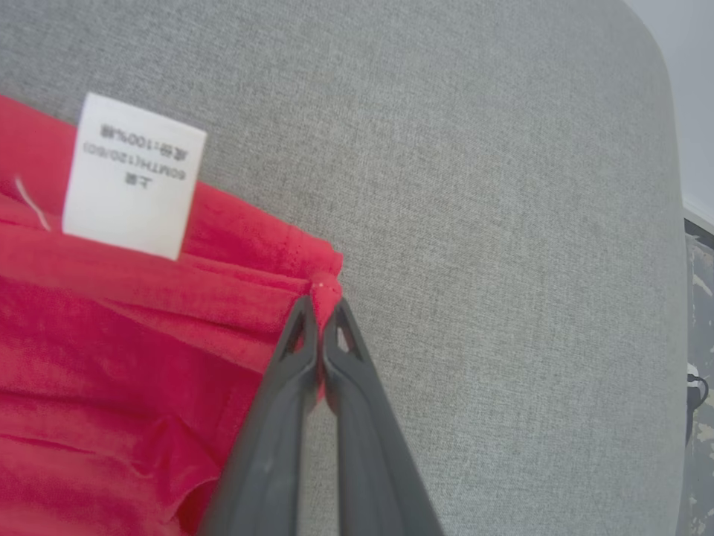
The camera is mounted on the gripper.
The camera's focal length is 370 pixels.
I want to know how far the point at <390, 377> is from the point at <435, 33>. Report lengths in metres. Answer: 0.175
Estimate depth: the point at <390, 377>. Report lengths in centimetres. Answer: 15.1
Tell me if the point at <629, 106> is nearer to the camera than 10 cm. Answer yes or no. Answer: No.
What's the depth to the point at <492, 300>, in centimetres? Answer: 17.7
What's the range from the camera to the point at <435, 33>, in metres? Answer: 0.198
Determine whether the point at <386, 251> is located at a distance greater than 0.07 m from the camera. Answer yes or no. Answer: Yes.
